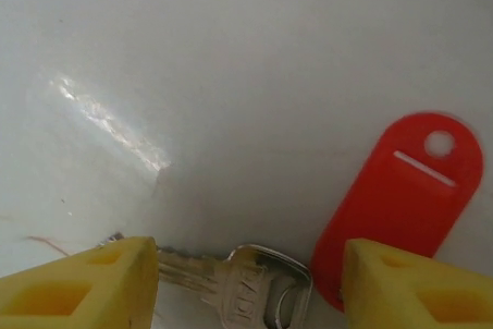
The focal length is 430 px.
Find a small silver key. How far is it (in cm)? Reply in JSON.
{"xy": [244, 293], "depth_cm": 10.0}
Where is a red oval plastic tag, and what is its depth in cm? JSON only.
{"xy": [404, 195], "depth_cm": 9.2}
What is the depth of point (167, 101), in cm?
10.1
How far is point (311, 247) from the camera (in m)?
0.098
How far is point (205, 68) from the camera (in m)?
0.099
